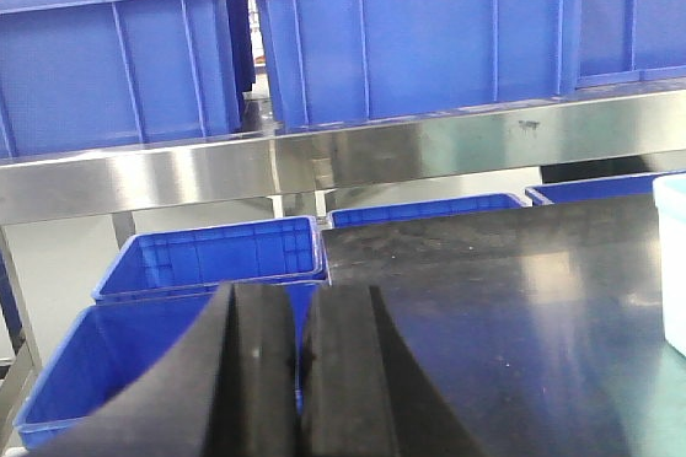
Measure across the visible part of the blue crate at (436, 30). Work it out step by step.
Real span ≈ 31.2 cm
Opposite edges: (265, 53), (579, 11)
Span in the image = √((579 − 265)² + (53 − 11)²) = 317 px
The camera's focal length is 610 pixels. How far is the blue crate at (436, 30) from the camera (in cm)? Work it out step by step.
Distance = focal length × real span / span in the image = 610 × 31.2 / 317 = 60.0 cm
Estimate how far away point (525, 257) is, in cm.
49.9
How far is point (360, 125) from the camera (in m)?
0.581
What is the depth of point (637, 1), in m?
0.695
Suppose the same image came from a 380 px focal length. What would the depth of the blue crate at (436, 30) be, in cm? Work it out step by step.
Distance = focal length × real span / span in the image = 380 × 31.2 / 317 = 37.4 cm
